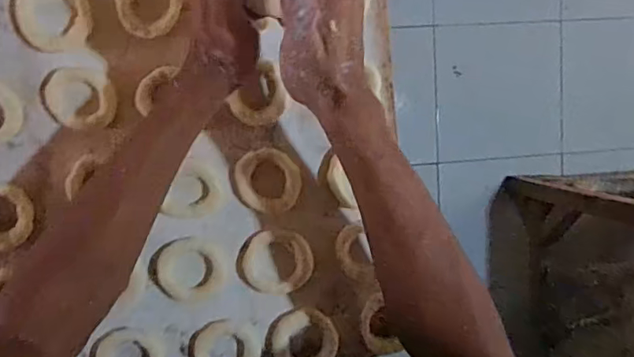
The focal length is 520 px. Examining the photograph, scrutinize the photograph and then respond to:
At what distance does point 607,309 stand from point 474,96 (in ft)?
2.16

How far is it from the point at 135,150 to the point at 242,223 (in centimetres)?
12.6

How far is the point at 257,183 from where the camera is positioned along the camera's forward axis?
1.611 ft

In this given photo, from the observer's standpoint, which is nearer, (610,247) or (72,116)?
(72,116)

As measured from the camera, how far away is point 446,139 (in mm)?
1555

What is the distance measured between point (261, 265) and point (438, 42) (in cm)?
118.2

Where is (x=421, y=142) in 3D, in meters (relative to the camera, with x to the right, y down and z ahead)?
(0.310, -0.109, 1.602)

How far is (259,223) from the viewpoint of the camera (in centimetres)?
49.7

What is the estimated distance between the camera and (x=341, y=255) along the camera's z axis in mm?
512

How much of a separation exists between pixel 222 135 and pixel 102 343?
8.93 inches

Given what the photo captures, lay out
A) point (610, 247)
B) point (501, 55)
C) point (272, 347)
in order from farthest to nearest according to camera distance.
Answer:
point (501, 55)
point (610, 247)
point (272, 347)

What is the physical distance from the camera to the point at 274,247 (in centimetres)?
50.2

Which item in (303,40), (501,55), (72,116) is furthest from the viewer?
(501,55)

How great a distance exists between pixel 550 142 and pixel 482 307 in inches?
52.56

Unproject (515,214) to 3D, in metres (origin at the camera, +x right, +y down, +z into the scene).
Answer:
(0.589, 0.107, 1.629)

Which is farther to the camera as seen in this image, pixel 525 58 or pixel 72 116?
pixel 525 58

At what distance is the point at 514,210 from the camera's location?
1.62 m

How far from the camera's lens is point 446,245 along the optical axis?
0.40 metres

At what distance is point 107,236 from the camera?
0.42 metres

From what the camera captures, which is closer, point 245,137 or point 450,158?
point 245,137

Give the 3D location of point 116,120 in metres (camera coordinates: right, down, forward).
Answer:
(-0.182, -0.052, 0.461)

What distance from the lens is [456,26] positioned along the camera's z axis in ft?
4.93

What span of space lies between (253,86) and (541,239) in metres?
1.33
